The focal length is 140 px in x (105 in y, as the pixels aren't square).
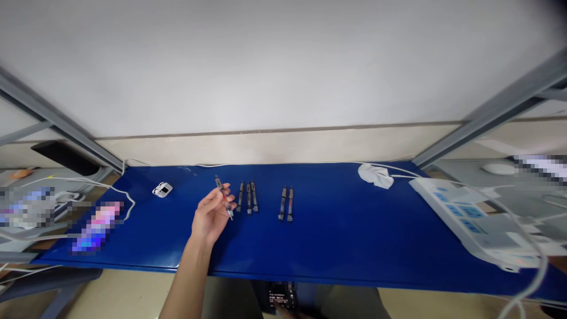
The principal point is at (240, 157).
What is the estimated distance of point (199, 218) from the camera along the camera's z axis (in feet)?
1.01

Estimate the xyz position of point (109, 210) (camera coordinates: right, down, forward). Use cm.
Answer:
(-40.0, 21.7, 43.3)

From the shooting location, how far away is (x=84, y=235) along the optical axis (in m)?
0.40

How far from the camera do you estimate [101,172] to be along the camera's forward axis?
2.008ft

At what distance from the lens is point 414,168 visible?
515 millimetres

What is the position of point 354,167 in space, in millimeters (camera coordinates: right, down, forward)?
(405, 51, 502)

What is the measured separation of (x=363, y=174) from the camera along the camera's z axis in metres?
0.47

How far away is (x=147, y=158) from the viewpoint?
59.1cm

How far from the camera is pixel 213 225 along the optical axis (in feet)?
1.05

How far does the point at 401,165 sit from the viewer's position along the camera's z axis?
20.54 inches

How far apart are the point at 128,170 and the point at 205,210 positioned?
53.4cm

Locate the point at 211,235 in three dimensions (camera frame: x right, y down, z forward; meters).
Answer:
(-0.063, 0.232, 0.312)

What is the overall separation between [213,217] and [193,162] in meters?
0.31

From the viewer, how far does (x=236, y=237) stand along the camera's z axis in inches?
14.08
